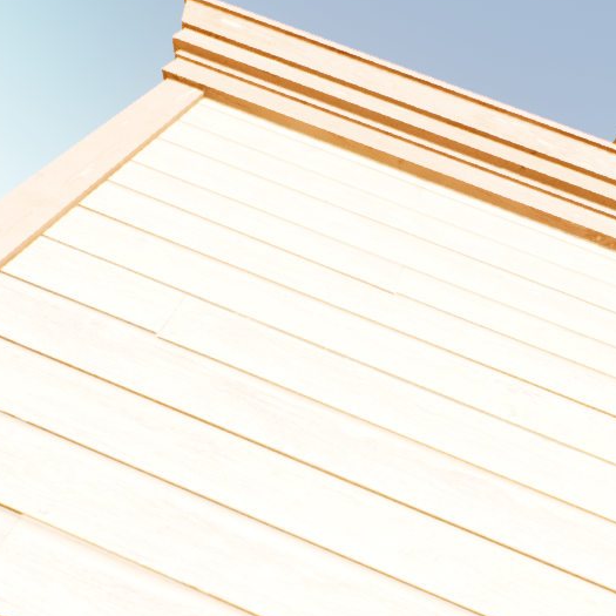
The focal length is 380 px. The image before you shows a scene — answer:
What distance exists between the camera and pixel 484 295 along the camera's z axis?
1.38m

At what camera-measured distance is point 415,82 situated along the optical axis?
186 cm

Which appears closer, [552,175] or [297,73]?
[552,175]

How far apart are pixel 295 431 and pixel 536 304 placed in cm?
104

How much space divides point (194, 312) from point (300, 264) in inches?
15.8

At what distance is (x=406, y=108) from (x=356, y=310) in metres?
1.18

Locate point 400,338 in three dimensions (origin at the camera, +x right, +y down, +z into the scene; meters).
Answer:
(0.31, 0.10, 1.22)

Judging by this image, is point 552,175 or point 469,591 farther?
point 552,175

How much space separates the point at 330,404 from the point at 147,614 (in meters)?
0.60

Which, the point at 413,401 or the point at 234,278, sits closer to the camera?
the point at 413,401

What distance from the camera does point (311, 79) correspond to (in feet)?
6.08

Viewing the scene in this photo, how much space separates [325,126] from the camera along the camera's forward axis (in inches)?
68.7

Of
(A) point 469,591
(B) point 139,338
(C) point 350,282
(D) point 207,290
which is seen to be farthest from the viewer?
(C) point 350,282

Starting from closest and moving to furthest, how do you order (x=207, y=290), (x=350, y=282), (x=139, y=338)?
(x=139, y=338) → (x=207, y=290) → (x=350, y=282)

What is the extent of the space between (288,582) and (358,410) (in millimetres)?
442

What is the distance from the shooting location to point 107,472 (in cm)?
89

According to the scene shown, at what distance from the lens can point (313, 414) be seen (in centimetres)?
103

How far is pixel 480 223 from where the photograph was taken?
1.61m

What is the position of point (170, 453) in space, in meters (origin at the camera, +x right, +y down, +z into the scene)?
(-0.34, 0.36, 0.93)

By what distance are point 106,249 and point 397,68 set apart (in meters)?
1.60

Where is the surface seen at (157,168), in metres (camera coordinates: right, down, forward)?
(-0.58, -0.54, 1.50)

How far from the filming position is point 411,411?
1077 millimetres

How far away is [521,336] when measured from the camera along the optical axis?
4.24 ft
